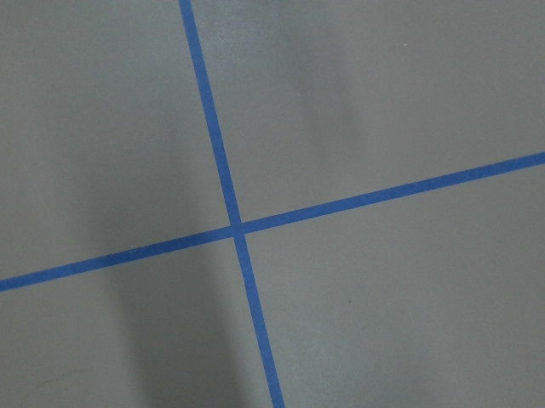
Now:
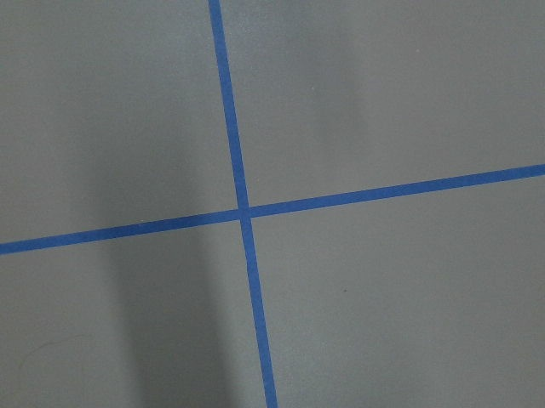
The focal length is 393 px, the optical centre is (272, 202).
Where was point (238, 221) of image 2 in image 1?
[231, 238]
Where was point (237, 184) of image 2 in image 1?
[227, 200]
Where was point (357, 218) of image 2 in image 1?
[355, 225]
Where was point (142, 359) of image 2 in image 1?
[146, 389]
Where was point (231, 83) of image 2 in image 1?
[212, 96]
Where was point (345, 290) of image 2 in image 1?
[349, 301]
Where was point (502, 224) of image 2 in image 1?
[510, 218]
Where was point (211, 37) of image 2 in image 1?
[188, 51]
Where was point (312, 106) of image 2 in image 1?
[298, 112]
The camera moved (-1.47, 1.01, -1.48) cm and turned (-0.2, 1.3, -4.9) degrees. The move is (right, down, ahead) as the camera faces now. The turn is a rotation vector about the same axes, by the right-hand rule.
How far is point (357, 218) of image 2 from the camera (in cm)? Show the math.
Match in image 1: (355, 225)
Lens distortion: small
With the camera's turn undone = (355, 225) rotated by (0.2, -1.3, 4.9) degrees = (344, 230)
Disparity in x = 344 - 357 = -13 px
Pixels from centre = 344 - 272 = 72 px
Depth = (focal length * move right - pixels from centre * move ahead) / disparity = (393 * (-1.47) - 72 * (-1.48)) / (-13) = (-577.71 - (-106.56)) / (-13) = -471.15 / (-13) = 36.2 cm
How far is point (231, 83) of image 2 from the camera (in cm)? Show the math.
Match in image 1: (212, 96)
Lens distortion: small
With the camera's turn undone = (212, 96) rotated by (0.2, -1.3, 4.9) degrees = (212, 89)
Disparity in x = 212 - 231 = -19 px
Pixels from centre = 212 - 272 = -60 px
Depth = (focal length * move right - pixels from centre * move ahead) / disparity = (393 * (-1.47) - (-60) * (-1.48)) / (-19) = (-577.71 - 88.8) / (-19) = -666.51 / (-19) = 35.1 cm
